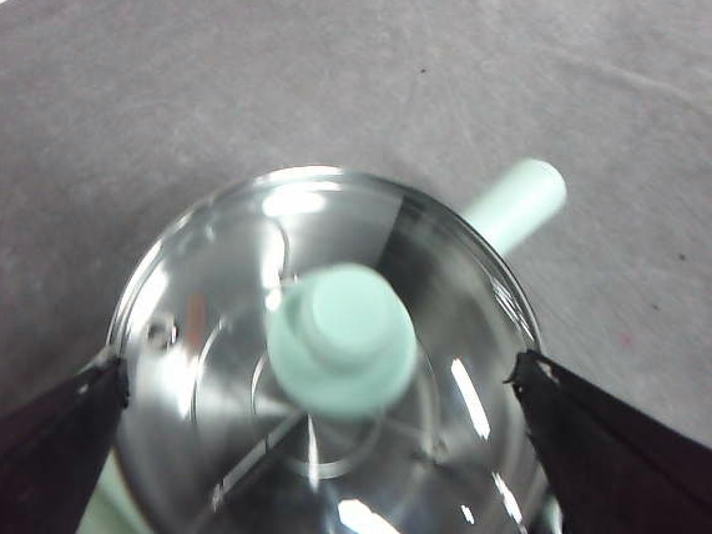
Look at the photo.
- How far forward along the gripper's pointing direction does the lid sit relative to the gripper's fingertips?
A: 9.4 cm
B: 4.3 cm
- A
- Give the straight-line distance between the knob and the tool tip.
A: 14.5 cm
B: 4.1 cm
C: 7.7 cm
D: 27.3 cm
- B
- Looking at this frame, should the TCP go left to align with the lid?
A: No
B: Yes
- B
